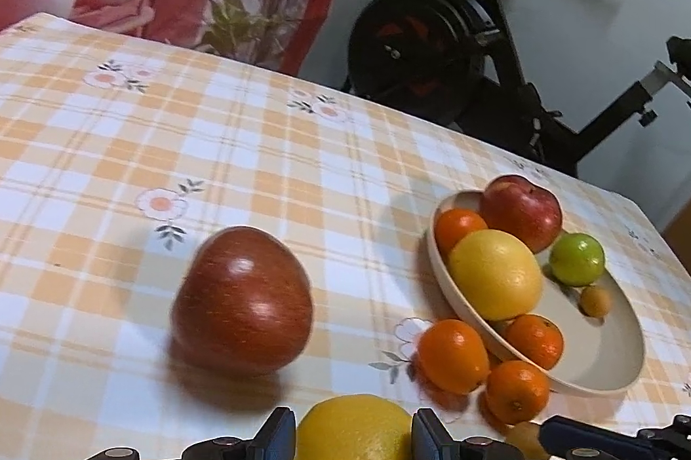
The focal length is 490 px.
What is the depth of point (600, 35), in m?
1.19
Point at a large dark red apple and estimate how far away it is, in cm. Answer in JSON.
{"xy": [516, 208], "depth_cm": 33.3}
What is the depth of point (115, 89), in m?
0.34
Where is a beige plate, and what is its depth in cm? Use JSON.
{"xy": [603, 356], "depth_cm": 33.6}
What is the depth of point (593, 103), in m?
1.29
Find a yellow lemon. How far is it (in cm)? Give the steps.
Pixel: (493, 270)
Edge pixels: (471, 233), (522, 314)
Apparent size = √((522 - 471)² + (314 - 233)²) = 96 px
Physical size ≈ 5.8 cm
Depth = focal length × physical size / apparent size = 490 × 5.8 / 96 = 29.6 cm
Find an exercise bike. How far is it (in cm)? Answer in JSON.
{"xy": [421, 45], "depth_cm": 128.7}
